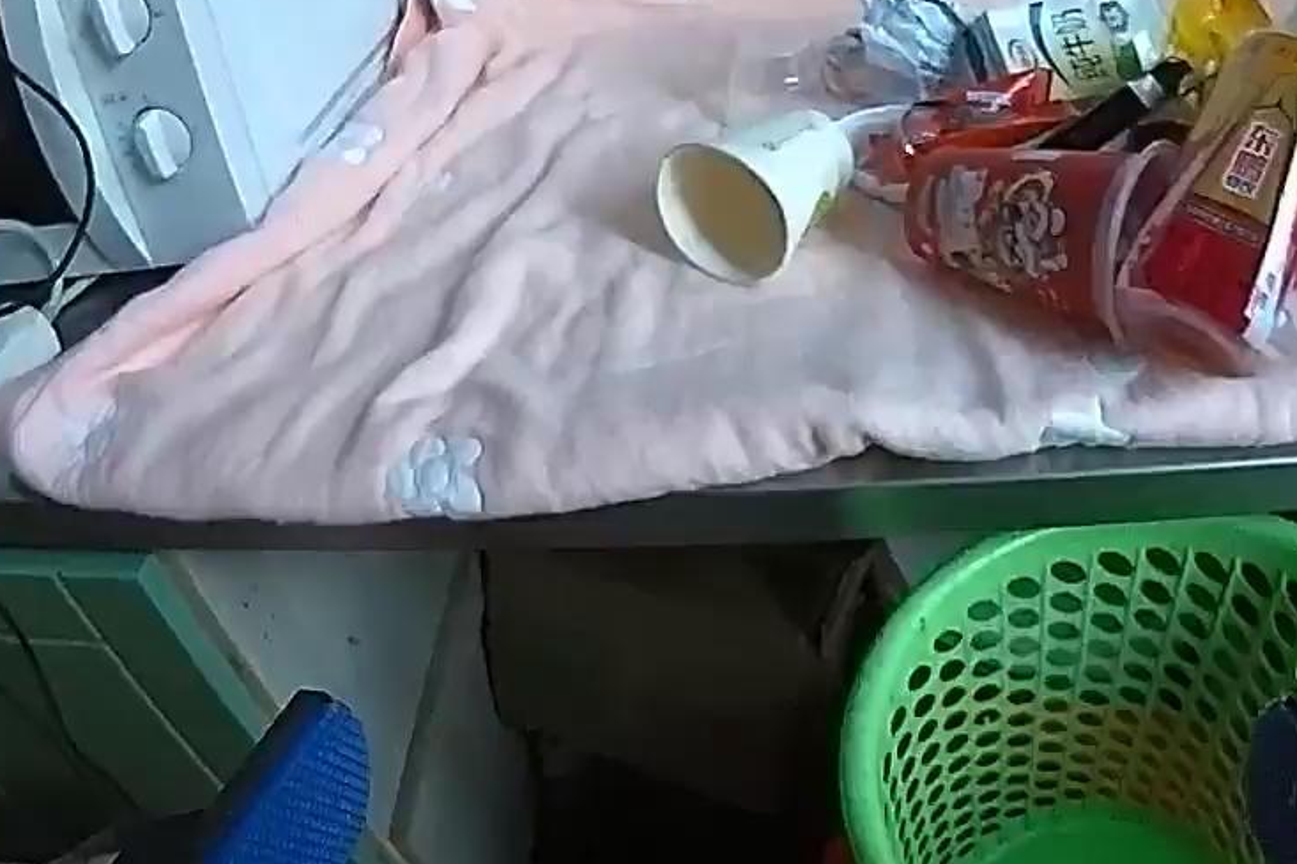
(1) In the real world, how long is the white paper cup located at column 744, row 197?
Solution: 9.5 cm
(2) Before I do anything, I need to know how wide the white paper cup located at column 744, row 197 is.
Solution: 6.8 cm
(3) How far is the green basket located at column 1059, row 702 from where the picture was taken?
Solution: 54.0 cm
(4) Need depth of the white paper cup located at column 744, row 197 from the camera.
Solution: 51.0 cm
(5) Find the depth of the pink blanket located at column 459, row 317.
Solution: 49.8 cm
